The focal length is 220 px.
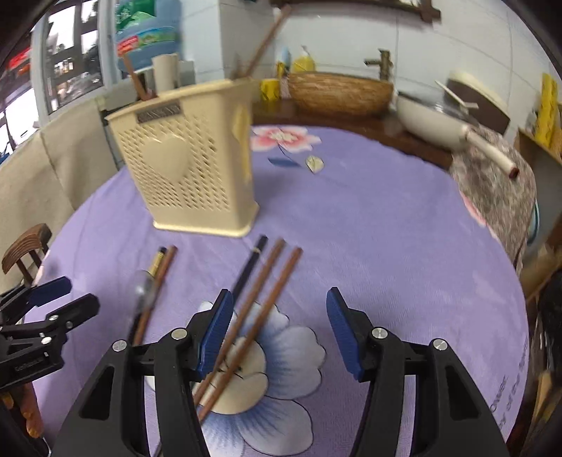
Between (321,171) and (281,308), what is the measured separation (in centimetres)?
22.9

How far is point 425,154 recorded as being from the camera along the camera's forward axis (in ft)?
1.50

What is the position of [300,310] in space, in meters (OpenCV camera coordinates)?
(0.016, 0.059, 0.167)

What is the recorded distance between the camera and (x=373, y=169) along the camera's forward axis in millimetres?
321

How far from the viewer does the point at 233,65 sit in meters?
0.63

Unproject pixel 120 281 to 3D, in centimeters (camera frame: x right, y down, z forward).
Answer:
(-17.7, 4.9, 18.7)

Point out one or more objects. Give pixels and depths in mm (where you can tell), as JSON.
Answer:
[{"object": "woven basket", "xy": [339, 93], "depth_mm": 502}, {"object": "cream pan", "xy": [449, 119]}]

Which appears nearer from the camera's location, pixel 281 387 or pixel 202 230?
pixel 281 387

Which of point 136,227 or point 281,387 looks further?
point 136,227

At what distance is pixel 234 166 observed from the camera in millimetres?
174

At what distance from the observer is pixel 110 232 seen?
243mm

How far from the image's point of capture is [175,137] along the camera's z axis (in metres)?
0.15

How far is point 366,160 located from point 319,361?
333mm

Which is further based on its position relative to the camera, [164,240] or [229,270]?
[164,240]

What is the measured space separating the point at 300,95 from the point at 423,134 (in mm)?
392

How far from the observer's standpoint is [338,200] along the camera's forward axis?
0.872 ft

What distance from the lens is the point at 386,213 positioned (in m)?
0.24

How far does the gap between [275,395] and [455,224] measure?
0.28 meters
